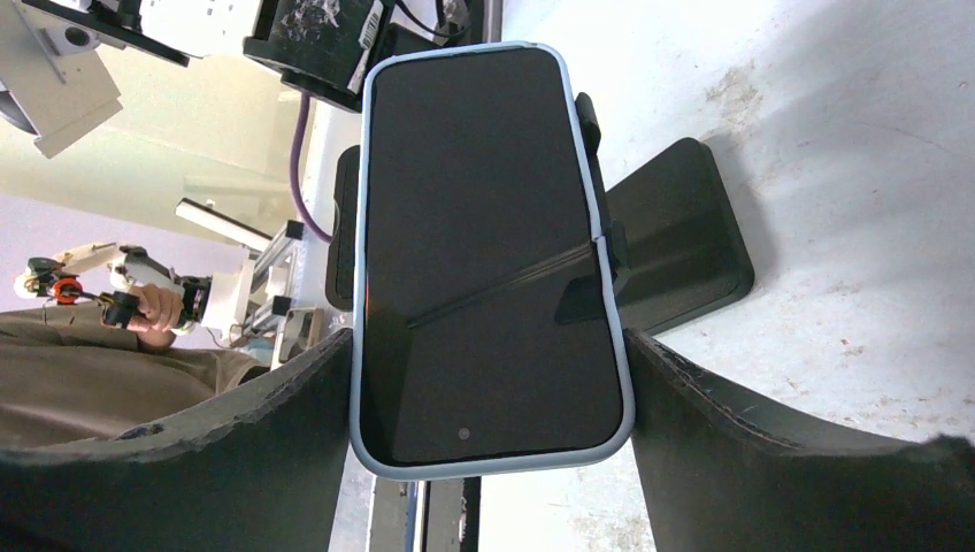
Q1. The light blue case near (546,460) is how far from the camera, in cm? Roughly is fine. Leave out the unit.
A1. 12

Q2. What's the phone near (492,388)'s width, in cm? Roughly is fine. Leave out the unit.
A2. 7

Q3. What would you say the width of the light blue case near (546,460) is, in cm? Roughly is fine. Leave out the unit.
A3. 7

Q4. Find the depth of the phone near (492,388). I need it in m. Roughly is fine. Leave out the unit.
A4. 0.13

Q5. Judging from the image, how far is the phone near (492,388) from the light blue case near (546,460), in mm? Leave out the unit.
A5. 22

